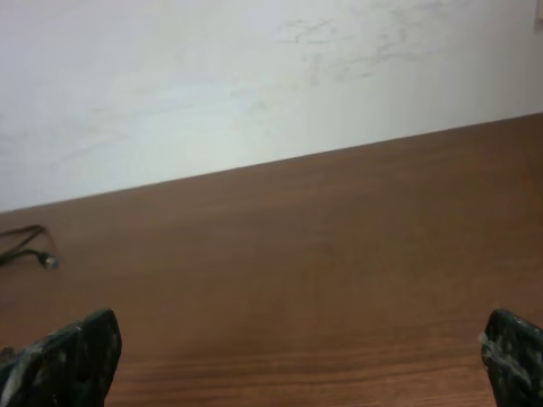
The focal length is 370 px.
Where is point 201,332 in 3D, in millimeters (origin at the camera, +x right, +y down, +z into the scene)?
(-62, 117, 338)

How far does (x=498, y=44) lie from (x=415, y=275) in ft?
1.312

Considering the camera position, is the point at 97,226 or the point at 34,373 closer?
the point at 34,373

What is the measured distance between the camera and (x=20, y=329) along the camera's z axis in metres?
0.413

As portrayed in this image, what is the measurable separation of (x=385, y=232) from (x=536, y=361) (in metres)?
0.331

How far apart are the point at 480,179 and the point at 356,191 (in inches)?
6.02

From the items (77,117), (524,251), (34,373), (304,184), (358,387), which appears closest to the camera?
(34,373)

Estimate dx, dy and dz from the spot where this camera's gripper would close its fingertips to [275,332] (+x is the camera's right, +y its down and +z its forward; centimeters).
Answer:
(-0.3, 7.7, 22.2)

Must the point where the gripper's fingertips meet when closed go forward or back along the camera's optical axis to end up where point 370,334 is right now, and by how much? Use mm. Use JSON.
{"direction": "forward", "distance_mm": 195}

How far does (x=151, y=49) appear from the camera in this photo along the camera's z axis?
0.561m

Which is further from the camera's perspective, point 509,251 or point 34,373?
point 509,251

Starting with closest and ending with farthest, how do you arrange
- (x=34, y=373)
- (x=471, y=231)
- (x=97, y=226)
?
(x=34, y=373) < (x=471, y=231) < (x=97, y=226)

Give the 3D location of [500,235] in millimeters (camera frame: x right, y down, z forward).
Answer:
(226, 32, 344)

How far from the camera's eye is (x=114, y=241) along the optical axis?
532 mm

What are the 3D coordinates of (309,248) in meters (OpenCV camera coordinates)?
(0.043, 0.049, 0.405)

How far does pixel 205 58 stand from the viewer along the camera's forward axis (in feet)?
1.839

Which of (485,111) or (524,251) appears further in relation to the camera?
(485,111)

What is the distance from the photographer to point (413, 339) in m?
0.274

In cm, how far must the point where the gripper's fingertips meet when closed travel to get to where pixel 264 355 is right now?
22.3

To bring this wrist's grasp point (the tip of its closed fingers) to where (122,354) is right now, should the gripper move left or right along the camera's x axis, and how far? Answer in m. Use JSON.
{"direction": "left", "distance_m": 0.141}

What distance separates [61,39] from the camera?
1.863ft

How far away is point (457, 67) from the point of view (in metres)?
0.528

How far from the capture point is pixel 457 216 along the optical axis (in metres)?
0.385

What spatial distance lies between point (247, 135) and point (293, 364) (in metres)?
0.412

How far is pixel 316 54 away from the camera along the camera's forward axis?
1.775 ft

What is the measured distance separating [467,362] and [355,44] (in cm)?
44.5

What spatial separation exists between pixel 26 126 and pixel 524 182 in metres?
0.751
